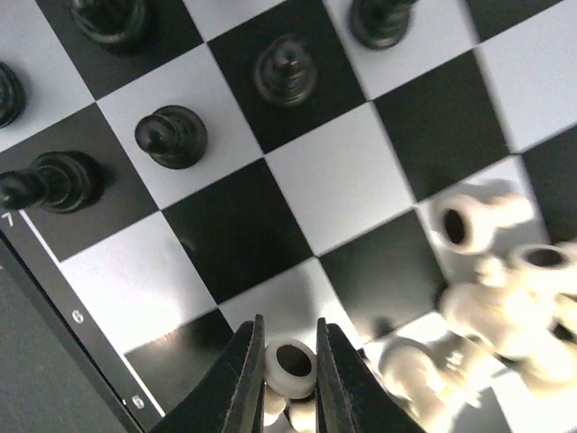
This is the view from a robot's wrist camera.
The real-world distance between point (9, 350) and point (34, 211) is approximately six centimetres.
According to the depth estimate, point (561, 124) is ten centimetres from the camera.
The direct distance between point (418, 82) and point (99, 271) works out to ten centimetres.
